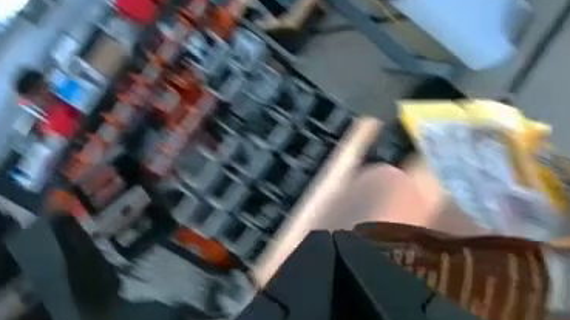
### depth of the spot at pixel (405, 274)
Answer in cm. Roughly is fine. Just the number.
8

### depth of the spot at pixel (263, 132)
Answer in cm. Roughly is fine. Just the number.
221

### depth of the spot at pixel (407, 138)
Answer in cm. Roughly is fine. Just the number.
59

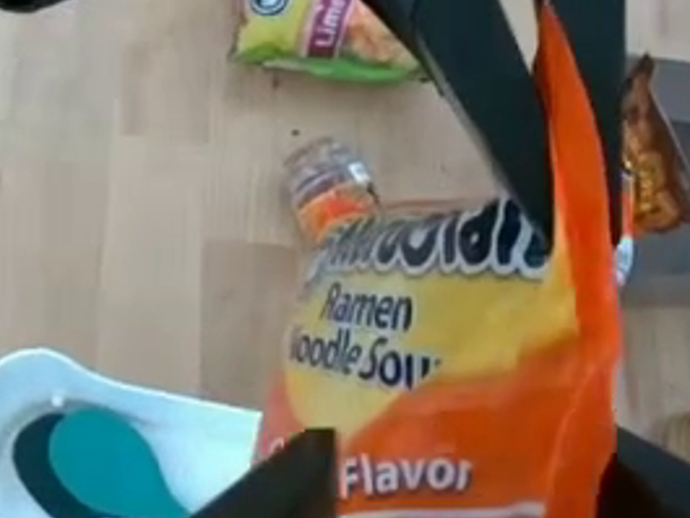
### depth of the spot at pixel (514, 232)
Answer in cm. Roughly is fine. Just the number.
12

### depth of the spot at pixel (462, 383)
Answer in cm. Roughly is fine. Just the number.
11

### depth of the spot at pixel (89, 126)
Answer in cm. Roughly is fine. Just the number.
41

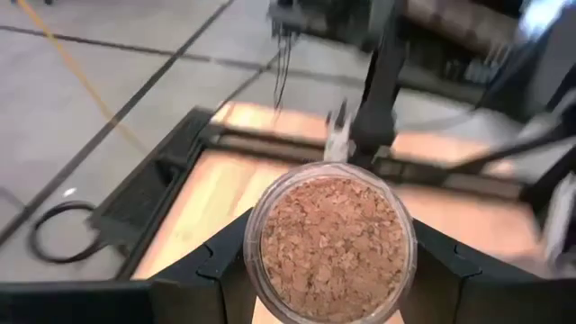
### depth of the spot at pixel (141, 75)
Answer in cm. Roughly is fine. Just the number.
243

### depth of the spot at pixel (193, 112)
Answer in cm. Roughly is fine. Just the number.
120

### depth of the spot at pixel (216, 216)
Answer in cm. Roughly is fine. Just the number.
57

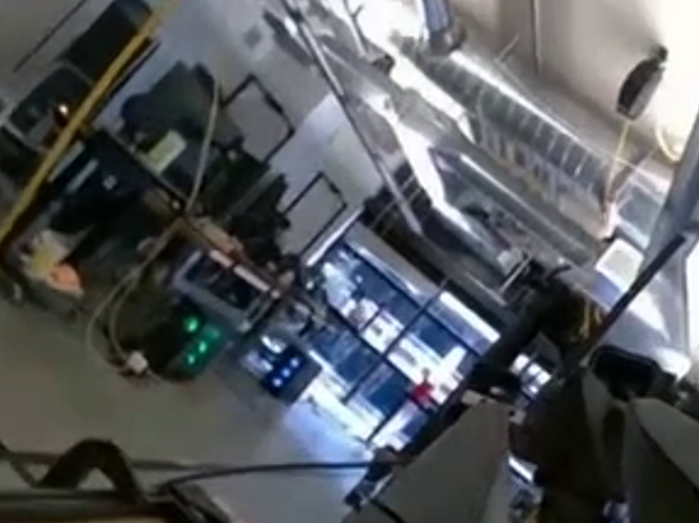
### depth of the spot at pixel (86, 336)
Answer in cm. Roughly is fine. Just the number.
472

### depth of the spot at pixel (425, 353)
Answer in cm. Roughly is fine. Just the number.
556

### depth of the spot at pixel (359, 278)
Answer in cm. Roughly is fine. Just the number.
568

